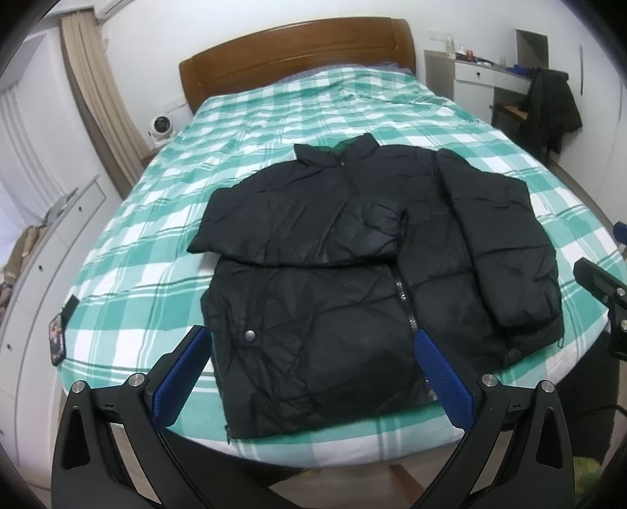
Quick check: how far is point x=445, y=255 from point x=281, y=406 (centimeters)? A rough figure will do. Around 27 centimetres
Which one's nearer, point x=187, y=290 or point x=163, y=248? Point x=187, y=290
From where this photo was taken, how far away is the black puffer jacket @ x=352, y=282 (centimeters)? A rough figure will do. Around 29 centimetres
